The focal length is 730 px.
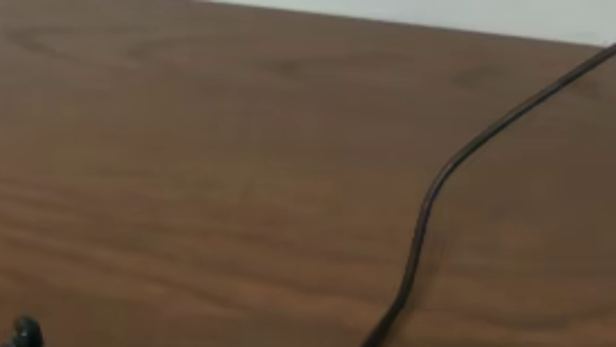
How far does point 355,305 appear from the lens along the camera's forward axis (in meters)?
0.343

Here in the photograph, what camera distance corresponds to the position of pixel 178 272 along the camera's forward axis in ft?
1.196

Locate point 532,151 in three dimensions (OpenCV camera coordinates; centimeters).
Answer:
(14.3, -1.4, 45.0)

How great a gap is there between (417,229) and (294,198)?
0.074 meters

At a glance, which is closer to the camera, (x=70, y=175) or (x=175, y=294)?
(x=175, y=294)

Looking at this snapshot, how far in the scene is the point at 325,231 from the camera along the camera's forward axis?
1.275ft

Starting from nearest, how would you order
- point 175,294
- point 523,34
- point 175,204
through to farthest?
point 175,294
point 175,204
point 523,34

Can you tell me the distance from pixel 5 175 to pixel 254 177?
13.7cm

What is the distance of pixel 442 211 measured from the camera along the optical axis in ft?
1.314

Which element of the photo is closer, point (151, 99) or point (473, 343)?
point (473, 343)

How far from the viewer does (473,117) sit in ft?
1.591

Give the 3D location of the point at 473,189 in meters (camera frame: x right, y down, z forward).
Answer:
(0.098, 0.009, 0.418)

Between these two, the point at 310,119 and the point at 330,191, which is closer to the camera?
the point at 330,191

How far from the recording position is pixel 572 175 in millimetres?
428

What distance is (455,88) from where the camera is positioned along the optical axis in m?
0.522

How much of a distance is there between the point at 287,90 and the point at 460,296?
225mm

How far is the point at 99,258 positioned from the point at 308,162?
131 millimetres

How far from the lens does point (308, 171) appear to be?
1.426 ft

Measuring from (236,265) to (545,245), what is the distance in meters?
0.160

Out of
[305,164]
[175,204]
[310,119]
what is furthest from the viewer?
[310,119]

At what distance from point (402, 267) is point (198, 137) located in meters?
0.168

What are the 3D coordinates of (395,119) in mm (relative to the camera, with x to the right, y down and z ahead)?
(60, -36, 482)

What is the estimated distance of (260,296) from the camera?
13.73 inches
